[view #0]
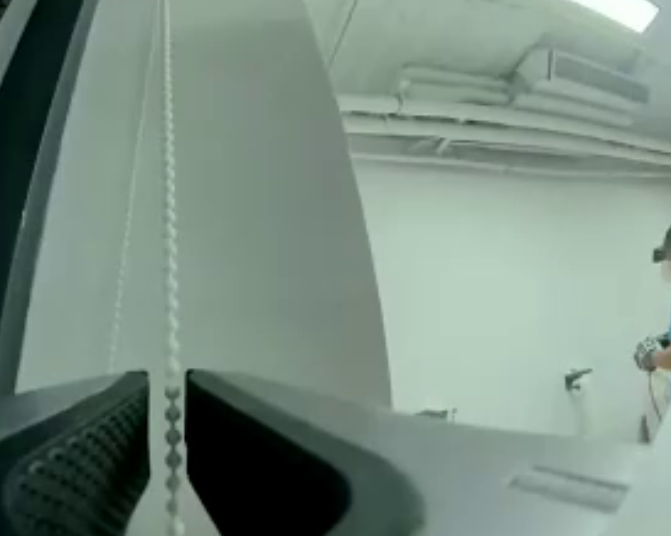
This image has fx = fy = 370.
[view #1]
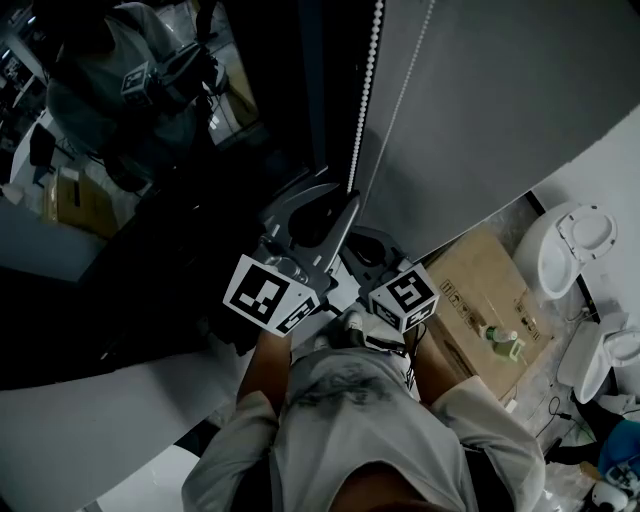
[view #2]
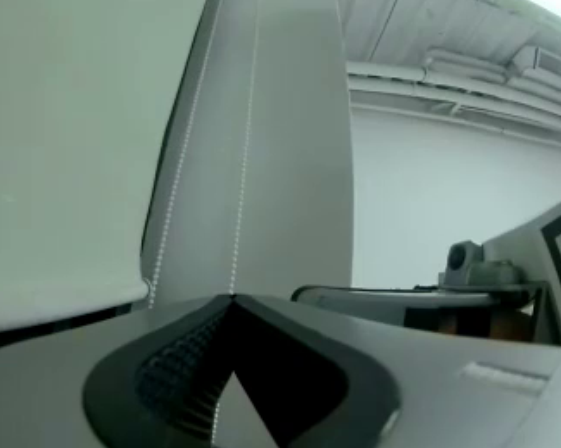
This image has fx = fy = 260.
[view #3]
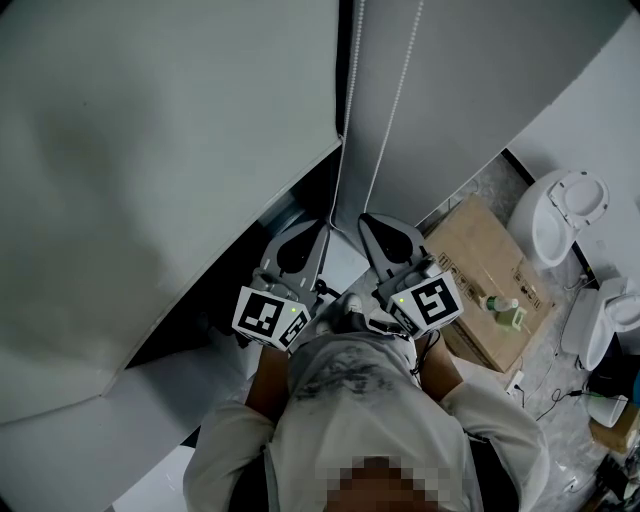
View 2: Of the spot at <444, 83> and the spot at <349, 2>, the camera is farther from the spot at <444, 83>.
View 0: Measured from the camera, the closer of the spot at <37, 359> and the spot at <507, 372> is the spot at <37, 359>.
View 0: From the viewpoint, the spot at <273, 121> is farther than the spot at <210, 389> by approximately 177 millimeters.
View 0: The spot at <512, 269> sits 2504 millimeters from the camera.
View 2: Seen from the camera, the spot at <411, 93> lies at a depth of 1745 millimeters.
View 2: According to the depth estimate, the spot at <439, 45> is 1642 millimeters from the camera.
